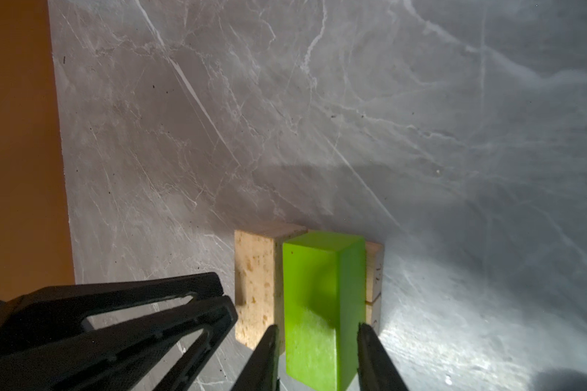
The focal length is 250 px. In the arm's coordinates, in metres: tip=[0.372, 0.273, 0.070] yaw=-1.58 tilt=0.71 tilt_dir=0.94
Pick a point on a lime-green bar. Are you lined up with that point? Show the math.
Lime-green bar: at (323, 257)
Going straight down, the gripper lands at: (329, 325)
Gap right in the picture ≈ -0.002 m
Gap up in the picture ≈ 0.027 m
Picture right, in the arm's axes = (cos(yaw), sin(yaw)) = (cos(-1.58), sin(-1.58)) = (-0.009, -1.000)
Picture up, in the arm's axes = (-sin(yaw), cos(yaw)) = (1.000, -0.009)
Move = gap right × picture right + gap up × picture up = -0.002 × (-0.009, -1.000) + 0.027 × (1.000, -0.009) = (0.027, 0.002) m
Goal = tip + move = (0.372, 0.273) + (0.027, 0.002) = (0.399, 0.275) m
Distance to move = √(0.027² + 0.002²) = 0.027 m
Lined up (within 0.02 m)? 0.027 ≥ 0.02, so no
